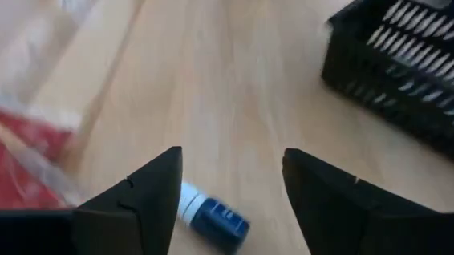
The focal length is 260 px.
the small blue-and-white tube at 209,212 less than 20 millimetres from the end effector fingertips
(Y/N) N
